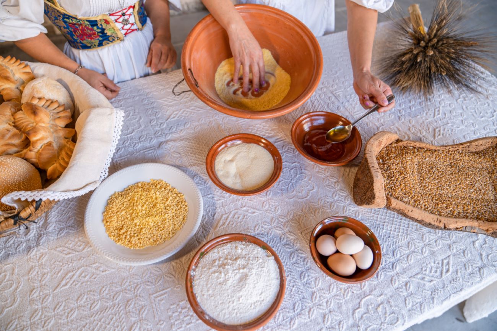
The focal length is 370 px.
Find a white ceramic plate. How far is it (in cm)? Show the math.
Position in the image: (125, 182)
Endpoints: (87, 236), (198, 189)
Size in the image = √((198 - 87)² + (236 - 189)²) = 121 px
Real size ≈ 29.1 cm
Depth = focal length × real size / size in the image = 370 × 29.1 / 121 = 89.0 cm
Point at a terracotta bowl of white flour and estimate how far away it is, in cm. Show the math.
Position in the image: (243, 167)
Endpoints: (205, 163), (281, 165)
Size in the image = √((281 - 205)² + (165 - 163)²) = 76 px
Real size ≈ 20.2 cm
Depth = focal length × real size / size in the image = 370 × 20.2 / 76 = 98.3 cm
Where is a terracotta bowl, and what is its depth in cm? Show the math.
Position in the image: (270, 38)
Endpoints: (181, 58), (321, 56)
Size in the image = √((321 - 181)² + (58 - 56)²) = 140 px
Real size ≈ 40.1 cm
Depth = focal length × real size / size in the image = 370 × 40.1 / 140 = 106.0 cm
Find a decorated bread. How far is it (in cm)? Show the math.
Position in the image: (46, 135)
Endpoints: (36, 97), (57, 176)
Size in the image = √((57 - 36)² + (176 - 97)²) = 82 px
Real size ≈ 19.3 cm
Depth = focal length × real size / size in the image = 370 × 19.3 / 82 = 87.1 cm
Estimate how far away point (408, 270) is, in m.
0.908
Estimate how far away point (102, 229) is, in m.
0.882
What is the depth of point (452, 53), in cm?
114.2
